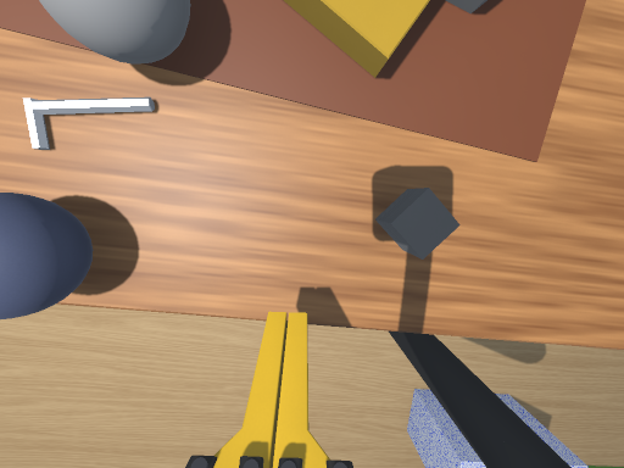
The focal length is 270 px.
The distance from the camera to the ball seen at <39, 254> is 0.112 meters.
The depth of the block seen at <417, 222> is 0.139 meters.
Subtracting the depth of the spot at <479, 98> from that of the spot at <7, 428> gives 0.935 meters.
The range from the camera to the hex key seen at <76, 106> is 0.138 meters.
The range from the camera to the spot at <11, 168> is 0.146 meters.
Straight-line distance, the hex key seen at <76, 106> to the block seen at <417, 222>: 0.184 meters.
